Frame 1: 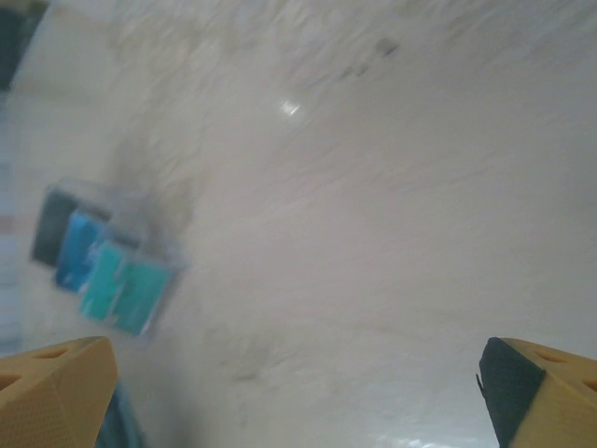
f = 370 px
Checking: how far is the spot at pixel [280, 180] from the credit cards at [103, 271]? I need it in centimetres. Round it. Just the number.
18
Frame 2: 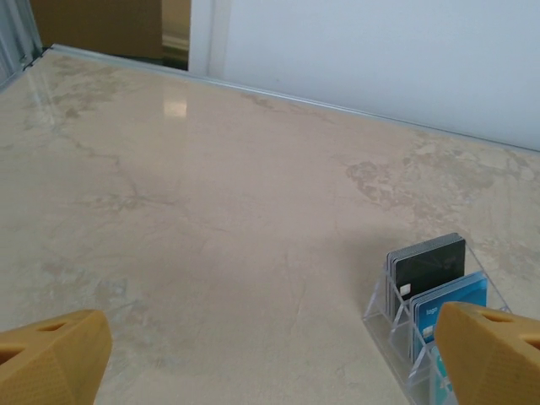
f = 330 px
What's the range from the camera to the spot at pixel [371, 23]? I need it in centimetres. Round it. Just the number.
53
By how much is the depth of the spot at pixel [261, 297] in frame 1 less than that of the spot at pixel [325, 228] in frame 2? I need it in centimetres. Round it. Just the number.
13
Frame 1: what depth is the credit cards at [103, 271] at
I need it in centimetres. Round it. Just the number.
30
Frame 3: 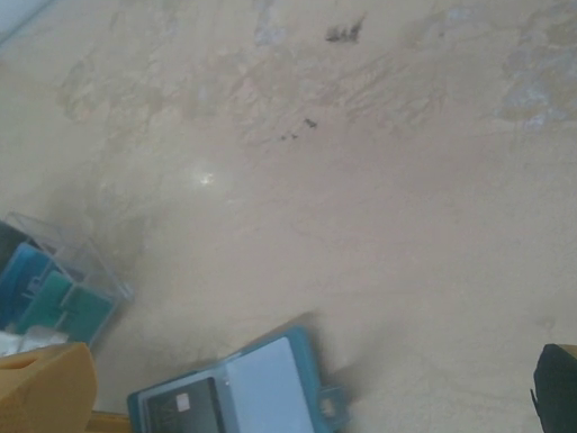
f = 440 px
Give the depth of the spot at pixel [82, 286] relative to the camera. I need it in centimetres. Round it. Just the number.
38
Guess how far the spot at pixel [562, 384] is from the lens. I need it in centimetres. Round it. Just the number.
8
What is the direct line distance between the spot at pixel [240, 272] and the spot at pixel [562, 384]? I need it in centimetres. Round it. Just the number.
27
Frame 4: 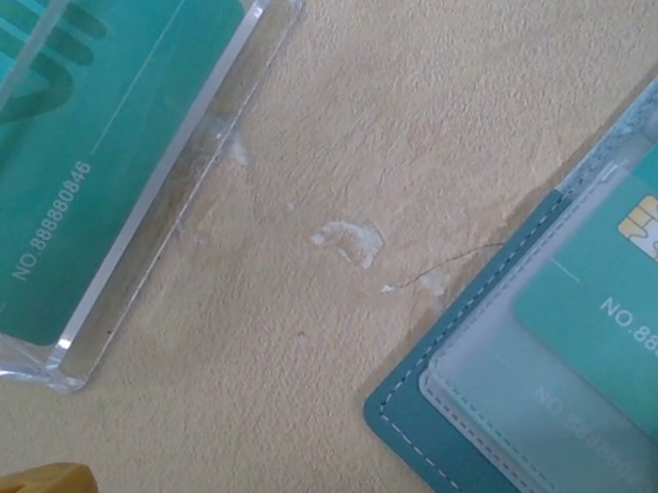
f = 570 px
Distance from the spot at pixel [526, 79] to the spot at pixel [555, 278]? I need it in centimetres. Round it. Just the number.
4
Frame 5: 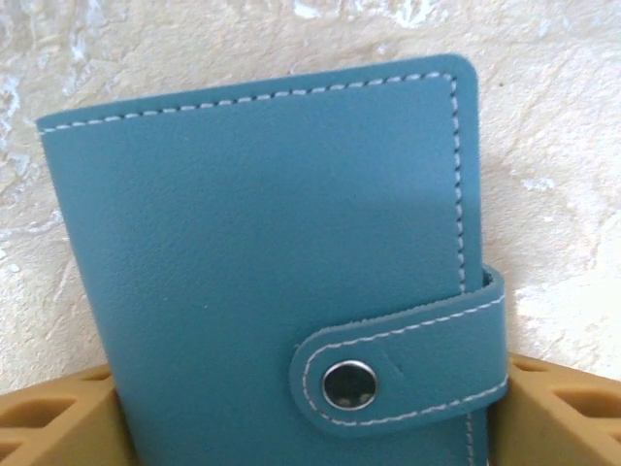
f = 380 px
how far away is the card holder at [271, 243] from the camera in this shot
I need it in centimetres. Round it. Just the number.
6
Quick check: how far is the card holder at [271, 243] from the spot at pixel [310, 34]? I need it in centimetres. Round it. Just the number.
4
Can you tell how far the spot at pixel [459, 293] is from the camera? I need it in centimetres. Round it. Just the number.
7
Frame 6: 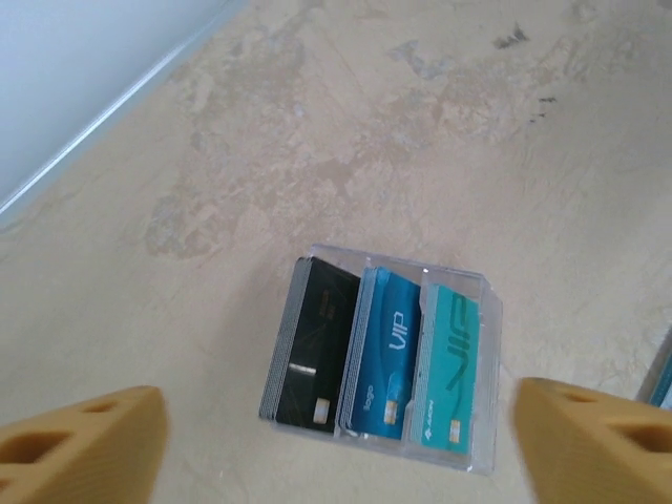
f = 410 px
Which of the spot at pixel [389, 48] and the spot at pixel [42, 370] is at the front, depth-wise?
spot at pixel [42, 370]
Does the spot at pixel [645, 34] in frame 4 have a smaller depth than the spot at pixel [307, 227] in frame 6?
yes
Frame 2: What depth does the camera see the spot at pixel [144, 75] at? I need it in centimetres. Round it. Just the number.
50
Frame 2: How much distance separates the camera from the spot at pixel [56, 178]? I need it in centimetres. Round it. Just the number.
34
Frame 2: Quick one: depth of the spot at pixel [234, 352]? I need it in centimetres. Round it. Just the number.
26
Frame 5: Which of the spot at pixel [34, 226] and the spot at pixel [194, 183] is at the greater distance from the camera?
spot at pixel [34, 226]
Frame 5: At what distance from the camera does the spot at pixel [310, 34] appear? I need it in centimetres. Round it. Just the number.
7
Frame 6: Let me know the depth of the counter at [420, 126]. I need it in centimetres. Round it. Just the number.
34
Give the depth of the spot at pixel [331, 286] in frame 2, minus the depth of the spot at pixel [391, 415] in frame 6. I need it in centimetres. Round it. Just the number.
11
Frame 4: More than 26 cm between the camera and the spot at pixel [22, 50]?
no
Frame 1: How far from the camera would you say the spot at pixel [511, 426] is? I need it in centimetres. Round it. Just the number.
8
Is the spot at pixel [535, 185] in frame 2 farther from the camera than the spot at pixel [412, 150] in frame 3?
yes
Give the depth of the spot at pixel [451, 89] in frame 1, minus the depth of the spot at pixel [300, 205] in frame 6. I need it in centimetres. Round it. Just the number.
-17
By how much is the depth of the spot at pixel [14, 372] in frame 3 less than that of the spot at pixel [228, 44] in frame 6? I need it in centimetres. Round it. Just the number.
34
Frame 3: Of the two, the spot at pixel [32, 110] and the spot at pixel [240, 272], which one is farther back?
spot at pixel [32, 110]
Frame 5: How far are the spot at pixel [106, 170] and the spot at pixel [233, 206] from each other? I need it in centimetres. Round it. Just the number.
2
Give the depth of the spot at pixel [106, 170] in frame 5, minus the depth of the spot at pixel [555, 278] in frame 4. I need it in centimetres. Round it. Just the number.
-4
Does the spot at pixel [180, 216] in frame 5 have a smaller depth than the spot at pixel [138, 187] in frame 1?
yes
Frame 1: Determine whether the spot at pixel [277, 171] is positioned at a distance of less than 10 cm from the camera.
no
